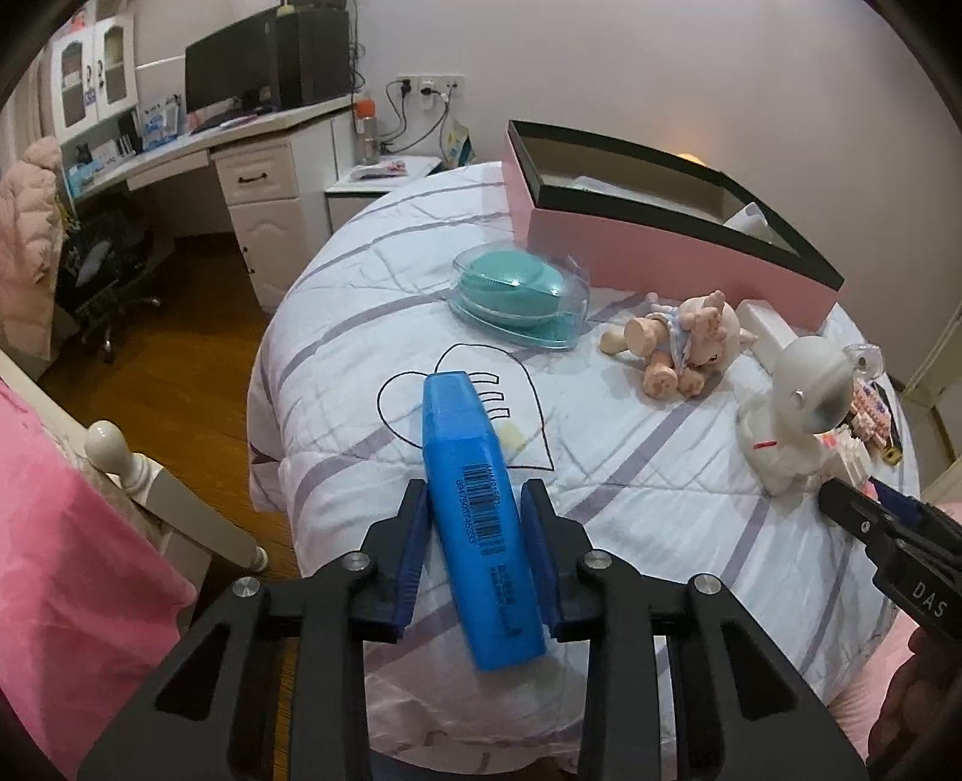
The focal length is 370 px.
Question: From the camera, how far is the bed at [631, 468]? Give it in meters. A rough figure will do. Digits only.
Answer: 0.13

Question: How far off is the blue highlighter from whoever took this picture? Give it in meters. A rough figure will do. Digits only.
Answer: 0.11

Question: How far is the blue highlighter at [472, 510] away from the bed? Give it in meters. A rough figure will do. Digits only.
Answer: 0.07

